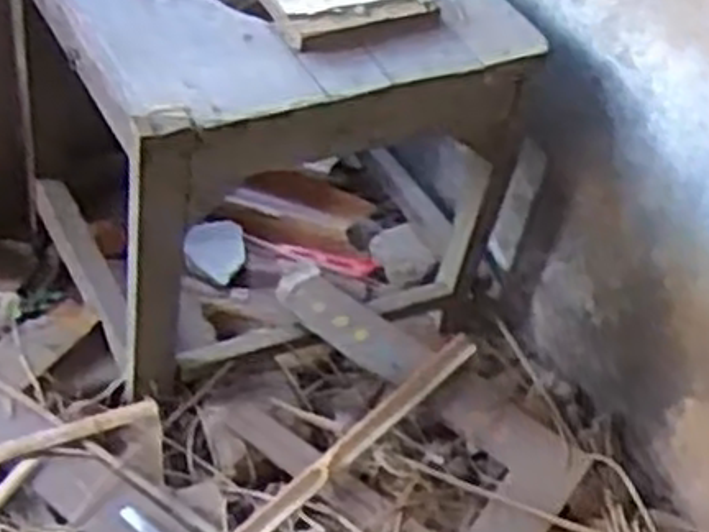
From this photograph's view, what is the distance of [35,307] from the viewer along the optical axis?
1.311m

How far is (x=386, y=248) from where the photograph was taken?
1515 millimetres

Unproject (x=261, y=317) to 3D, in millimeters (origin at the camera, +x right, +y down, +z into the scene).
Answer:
(-112, 62, 1393)

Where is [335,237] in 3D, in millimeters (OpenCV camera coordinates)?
(-24, -37, 1476)

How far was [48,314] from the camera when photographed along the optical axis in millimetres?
1287

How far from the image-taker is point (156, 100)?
1020mm

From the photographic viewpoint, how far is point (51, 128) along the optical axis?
1348 mm

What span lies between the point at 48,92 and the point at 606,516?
0.773 m

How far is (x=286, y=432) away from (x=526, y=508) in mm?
262

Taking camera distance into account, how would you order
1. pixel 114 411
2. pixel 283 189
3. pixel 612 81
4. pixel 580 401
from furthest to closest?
pixel 283 189, pixel 580 401, pixel 114 411, pixel 612 81

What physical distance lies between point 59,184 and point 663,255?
717 millimetres

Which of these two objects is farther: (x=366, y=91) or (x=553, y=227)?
(x=553, y=227)

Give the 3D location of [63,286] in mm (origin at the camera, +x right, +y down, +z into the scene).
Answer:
(-349, 24, 1377)

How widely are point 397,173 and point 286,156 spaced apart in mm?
476

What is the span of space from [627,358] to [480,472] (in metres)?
0.206

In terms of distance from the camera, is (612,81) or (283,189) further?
(283,189)

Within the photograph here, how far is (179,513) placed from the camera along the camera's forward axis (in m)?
1.164

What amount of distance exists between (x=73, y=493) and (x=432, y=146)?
0.609 meters

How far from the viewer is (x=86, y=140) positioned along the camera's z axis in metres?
1.350

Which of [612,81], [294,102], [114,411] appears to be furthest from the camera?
[114,411]

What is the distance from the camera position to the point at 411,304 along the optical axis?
138.4cm

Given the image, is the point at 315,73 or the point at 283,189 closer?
the point at 315,73

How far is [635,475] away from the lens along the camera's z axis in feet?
4.263
